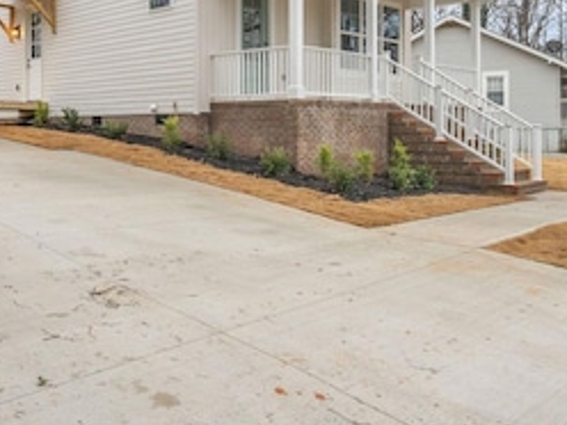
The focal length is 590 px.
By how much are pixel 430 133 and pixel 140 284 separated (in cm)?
784

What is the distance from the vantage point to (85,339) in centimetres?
318

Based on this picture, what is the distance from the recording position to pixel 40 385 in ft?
8.84

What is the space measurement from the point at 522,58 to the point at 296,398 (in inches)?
996

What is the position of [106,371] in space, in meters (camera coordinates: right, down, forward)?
(-0.86, 0.75, 2.89)

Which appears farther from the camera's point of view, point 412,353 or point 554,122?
point 554,122

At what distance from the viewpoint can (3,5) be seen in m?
13.8

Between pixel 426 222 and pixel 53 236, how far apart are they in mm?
4374

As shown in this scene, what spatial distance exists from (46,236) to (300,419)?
3039 mm

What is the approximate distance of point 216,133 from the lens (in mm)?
10521

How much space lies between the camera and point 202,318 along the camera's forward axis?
3646 mm

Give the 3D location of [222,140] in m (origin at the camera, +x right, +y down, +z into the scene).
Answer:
(-1.08, -1.28, 10.10)

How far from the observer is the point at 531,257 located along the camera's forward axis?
5879 mm

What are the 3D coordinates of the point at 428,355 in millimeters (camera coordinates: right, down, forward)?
(787, 771, 3559)

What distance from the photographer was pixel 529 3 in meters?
34.9

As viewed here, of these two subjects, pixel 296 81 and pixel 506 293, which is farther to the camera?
pixel 296 81

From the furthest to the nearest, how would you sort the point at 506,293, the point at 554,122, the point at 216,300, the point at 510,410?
the point at 554,122 → the point at 506,293 → the point at 216,300 → the point at 510,410

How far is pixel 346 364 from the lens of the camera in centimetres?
330

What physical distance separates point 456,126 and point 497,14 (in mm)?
28276

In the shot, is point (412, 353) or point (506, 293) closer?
point (412, 353)

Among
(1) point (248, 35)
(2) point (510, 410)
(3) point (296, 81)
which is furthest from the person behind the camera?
(1) point (248, 35)

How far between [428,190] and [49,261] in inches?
272

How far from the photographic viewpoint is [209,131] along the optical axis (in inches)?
421
